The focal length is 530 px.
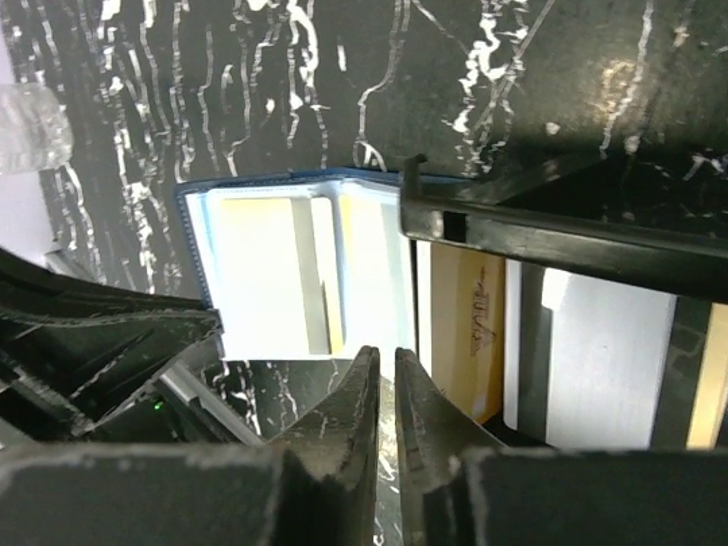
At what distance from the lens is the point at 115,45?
1.230ft

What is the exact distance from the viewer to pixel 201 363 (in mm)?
446

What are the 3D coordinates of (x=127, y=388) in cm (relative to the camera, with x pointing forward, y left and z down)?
(27.1, 12.0, 5.9)

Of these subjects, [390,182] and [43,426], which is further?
[43,426]

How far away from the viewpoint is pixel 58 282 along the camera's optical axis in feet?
0.835

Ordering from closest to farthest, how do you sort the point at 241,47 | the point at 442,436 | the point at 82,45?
the point at 442,436, the point at 241,47, the point at 82,45

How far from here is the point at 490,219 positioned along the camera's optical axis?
0.123m

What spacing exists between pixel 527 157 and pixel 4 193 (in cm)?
62.1

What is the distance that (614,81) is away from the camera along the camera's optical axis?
0.157 meters

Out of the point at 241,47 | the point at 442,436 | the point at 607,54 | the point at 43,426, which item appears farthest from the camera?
the point at 241,47

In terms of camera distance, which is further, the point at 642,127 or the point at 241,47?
the point at 241,47

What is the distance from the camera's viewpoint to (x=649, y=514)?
0.100 feet

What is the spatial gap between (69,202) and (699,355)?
580 millimetres

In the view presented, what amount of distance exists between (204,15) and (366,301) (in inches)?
7.09

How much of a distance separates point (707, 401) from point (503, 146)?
106mm

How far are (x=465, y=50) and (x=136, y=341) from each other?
202mm

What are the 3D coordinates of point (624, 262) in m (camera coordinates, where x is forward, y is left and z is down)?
(0.108, -0.055, -0.002)

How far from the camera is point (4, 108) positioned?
0.460 meters

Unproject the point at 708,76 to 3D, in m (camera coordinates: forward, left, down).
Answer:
(0.139, -0.094, -0.054)

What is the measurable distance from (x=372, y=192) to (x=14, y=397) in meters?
0.182

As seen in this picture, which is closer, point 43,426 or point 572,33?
point 572,33

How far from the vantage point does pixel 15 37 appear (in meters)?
0.506

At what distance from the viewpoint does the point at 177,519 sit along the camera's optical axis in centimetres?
3.3
